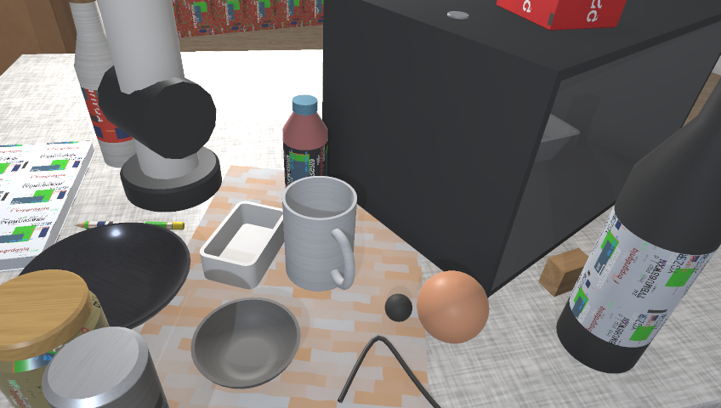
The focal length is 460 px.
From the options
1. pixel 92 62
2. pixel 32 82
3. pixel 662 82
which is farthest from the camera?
pixel 32 82

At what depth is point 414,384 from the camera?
1.318ft

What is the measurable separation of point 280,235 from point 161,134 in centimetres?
17.2

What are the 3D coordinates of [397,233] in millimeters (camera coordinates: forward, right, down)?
(559, 45, 36)

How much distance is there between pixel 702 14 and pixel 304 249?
507 mm

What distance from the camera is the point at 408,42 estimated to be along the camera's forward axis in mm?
436

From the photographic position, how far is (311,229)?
430 millimetres

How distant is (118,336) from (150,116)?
0.292 meters

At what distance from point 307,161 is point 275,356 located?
246mm

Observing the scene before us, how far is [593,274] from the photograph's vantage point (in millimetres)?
397

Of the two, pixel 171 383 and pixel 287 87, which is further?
pixel 287 87

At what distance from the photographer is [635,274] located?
359 millimetres

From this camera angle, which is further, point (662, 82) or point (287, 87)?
point (287, 87)

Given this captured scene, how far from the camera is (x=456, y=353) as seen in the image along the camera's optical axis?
1.417 feet

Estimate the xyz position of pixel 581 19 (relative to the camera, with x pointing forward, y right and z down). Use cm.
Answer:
(42.2, 20.3, -16.9)

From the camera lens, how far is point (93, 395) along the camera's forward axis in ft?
0.780

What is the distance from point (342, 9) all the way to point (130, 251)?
1.136 ft

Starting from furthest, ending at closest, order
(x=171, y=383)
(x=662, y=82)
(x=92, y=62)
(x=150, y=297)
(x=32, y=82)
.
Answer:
(x=32, y=82) → (x=662, y=82) → (x=92, y=62) → (x=150, y=297) → (x=171, y=383)

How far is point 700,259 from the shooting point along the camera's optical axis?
1.110ft

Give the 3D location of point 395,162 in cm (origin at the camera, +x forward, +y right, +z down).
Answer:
(51.4, 4.0, -4.6)

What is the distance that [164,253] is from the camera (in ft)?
1.606

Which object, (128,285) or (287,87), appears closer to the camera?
(128,285)

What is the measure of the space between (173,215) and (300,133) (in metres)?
0.189
